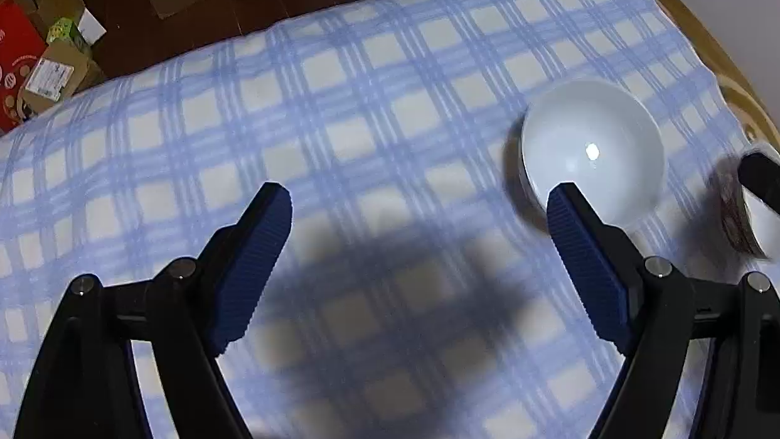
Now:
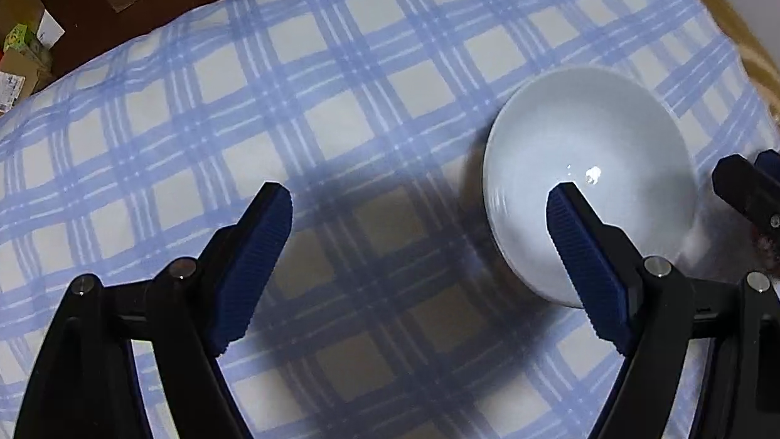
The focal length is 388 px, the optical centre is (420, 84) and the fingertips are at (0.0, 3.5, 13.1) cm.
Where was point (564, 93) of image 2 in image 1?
[574, 97]
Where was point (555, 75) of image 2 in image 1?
[568, 84]
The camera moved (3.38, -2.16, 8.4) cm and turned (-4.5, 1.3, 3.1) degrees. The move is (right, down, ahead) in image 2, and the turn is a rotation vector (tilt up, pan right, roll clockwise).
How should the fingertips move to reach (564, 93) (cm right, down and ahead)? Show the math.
Match in image 1: (574, 97)
Lens distortion: small
With the camera's turn undone = (574, 97) rotated by (4.5, -1.3, -3.1) degrees = (564, 58)
Shift in y = 58 - 93 = -35 px
Pixels from centre = 58 - 84 = -26 px
Depth = (focal length * move down - pixels from centre * move ahead) / shift = (388 * (-2.16) - (-26) * 8.4) / (-35) = (-838.08 - (-218.4)) / (-35) = -619.68 / (-35) = 17.7 cm
Right of the camera ≈ 6.9 cm
Down from the camera ≈ 0.5 cm
Offset = (right, down, depth) - fingertips = (6.9, 0.5, 17.7) - (0.0, 3.5, 13.1) = (6.9, -3.0, 4.6) cm
Between the fingers? no
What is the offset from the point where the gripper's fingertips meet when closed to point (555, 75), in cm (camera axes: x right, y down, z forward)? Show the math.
Match in image 1: (568, 84)
Lens distortion: small
With the camera's turn undone = (568, 84) rotated by (4.5, -1.3, -3.1) degrees = (558, 46)
Shift in y = 46 - 75 = -29 px
Pixels from centre = 46 - 84 = -38 px
Depth = (focal length * move down - pixels from centre * move ahead) / shift = (388 * (-2.16) - (-38) * 8.4) / (-29) = (-838.08 - (-319.2)) / (-29) = -518.88 / (-29) = 17.9 cm
Right of the camera ≈ 6.5 cm
Down from the camera ≈ -0.5 cm
Offset = (right, down, depth) - fingertips = (6.5, -0.5, 17.9) - (0.0, 3.5, 13.1) = (6.5, -4.0, 4.8) cm
Between the fingers? no
